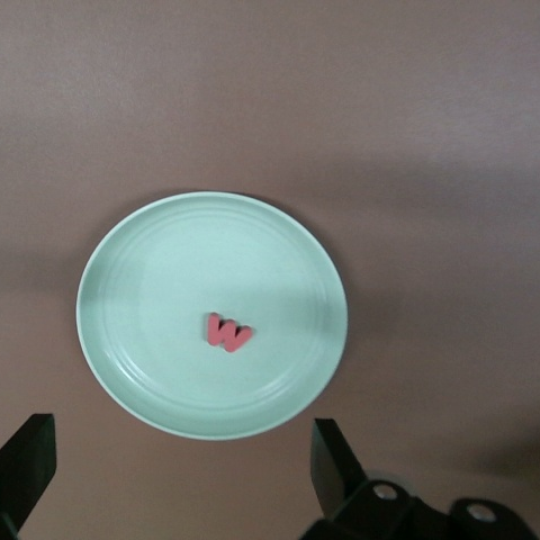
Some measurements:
Q: From the tips of the fingers, how far is it to the green plate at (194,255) in cm? Leave out the unit.
A: 18.1
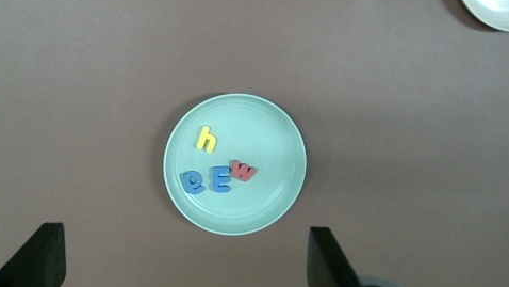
Q: From the tips of the fingers, how far is it to the plate at (250,131) in cm? Leave out the unit.
A: 43.0
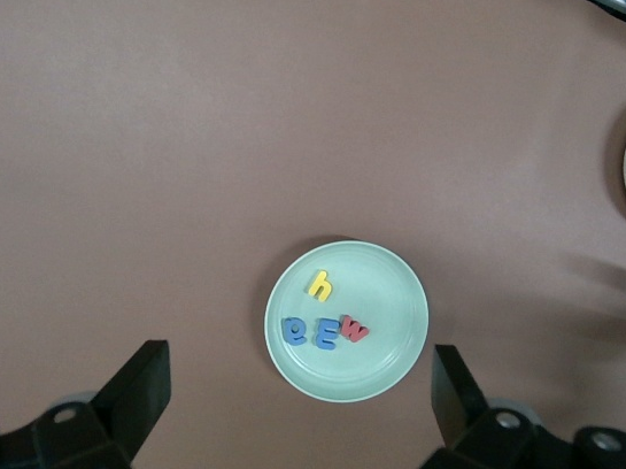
Q: From the tips of the fingers, how far is it to the plate at (347,362) in cm? Leave out the unit.
A: 42.0
